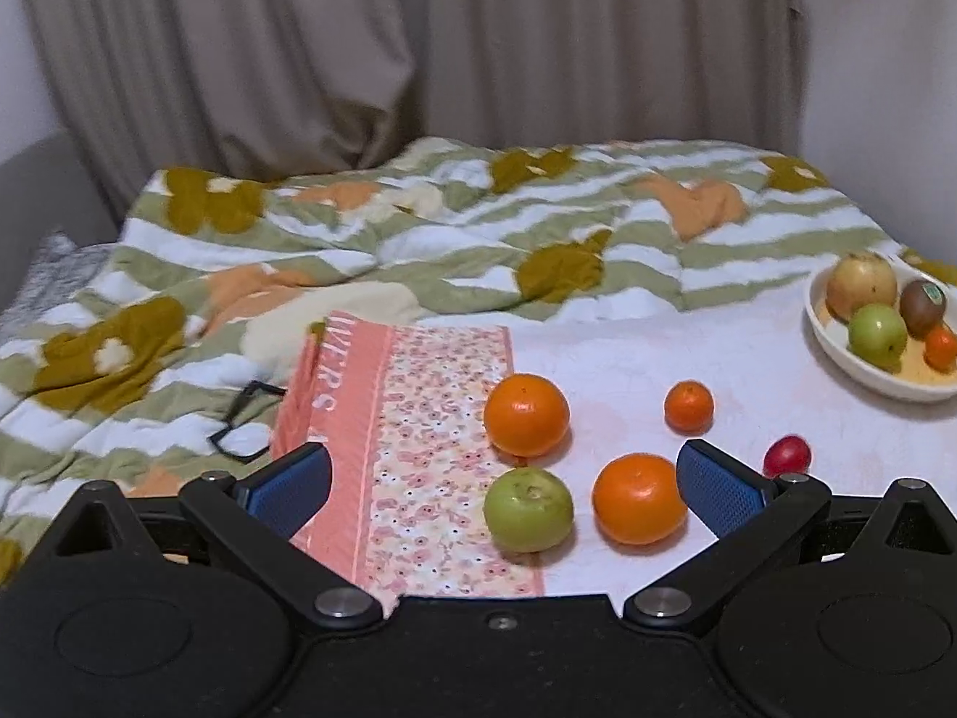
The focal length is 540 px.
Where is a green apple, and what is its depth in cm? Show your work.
Position in the image: (528, 510)
Edge pixels: (483, 509), (573, 509)
Span in the image = 573 - 483 = 90 px
Physical span ~ 5.1 cm
Depth = focal length * physical span / span in the image = 540 * 5.1 / 90 = 30.6 cm
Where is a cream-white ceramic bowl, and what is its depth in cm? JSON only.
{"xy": [834, 349], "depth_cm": 37.5}
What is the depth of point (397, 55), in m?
1.200
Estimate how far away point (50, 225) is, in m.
1.040
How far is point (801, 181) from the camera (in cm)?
108.9
